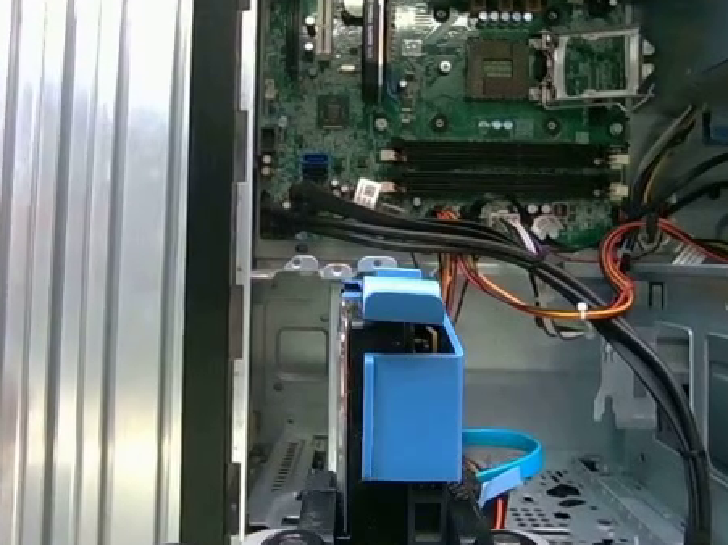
### what is distance between the blue bracket at [409, 387] and pixel [465, 155]
I need it in inches. Roughly is fine. Write numbers in words.
Twelve inches

### What depth does the camera see the blue bracket at [409, 387] at (inches)? Roughly is fine. Write numbers in words.
Five inches

### Of pixel [665, 520] and pixel [49, 360], which is a longer way from the camera?
Pixel [49, 360]

